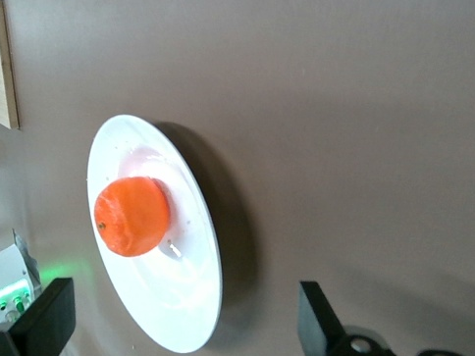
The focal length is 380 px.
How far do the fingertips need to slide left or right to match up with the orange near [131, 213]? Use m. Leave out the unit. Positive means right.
-0.060
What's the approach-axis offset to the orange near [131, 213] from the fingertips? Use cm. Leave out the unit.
17.1
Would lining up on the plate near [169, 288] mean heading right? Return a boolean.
False
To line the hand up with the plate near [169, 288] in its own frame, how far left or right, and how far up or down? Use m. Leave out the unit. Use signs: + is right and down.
(-0.033, 0.103)
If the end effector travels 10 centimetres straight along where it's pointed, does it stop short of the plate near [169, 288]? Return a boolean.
True
